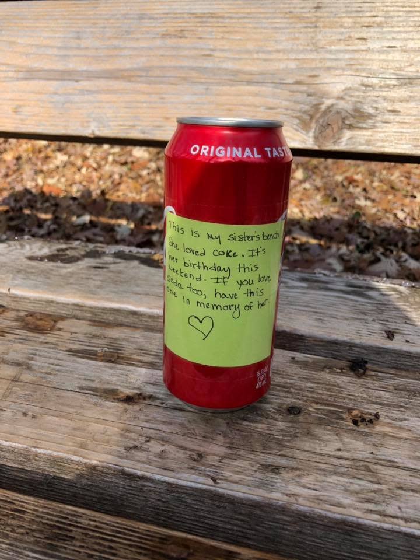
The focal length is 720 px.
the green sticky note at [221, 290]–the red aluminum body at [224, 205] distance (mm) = 45
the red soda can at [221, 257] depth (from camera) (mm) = 377
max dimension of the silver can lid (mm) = 55
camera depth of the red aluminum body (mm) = 374
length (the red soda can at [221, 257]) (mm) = 155
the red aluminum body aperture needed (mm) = 59
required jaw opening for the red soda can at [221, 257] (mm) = 61
